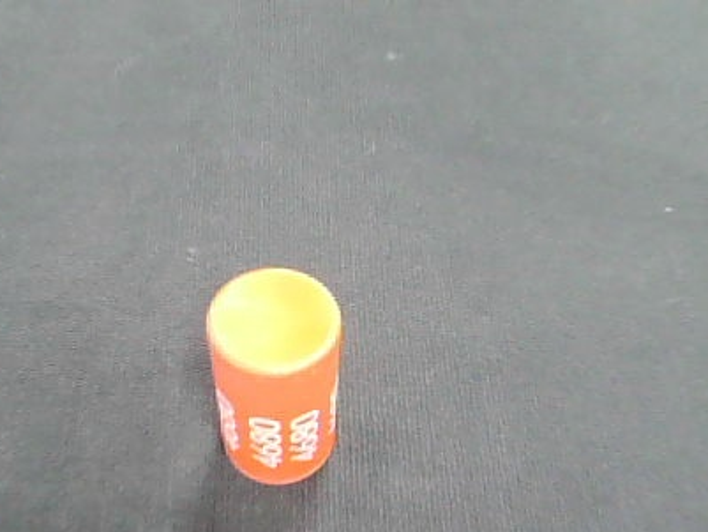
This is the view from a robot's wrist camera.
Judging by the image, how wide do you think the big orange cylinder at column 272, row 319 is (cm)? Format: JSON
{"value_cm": 4.2}
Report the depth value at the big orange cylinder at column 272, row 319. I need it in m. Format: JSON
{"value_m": 0.289}
